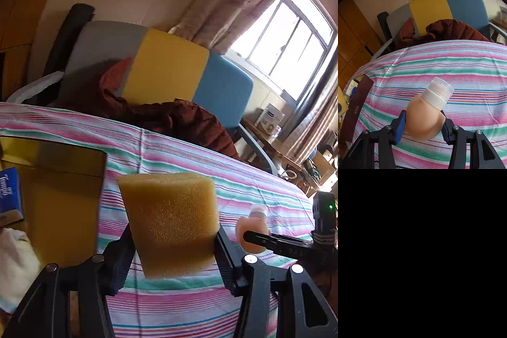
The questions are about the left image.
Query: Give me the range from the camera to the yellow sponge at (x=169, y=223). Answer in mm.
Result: 88 mm from the camera.
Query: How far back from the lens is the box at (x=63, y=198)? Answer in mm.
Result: I'd say 194 mm.
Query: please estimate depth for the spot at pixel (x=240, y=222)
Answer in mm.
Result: Approximately 249 mm.
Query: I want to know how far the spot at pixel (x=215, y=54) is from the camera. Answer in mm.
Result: Around 819 mm.
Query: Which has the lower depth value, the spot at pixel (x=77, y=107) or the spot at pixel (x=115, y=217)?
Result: The spot at pixel (x=115, y=217) is closer to the camera.
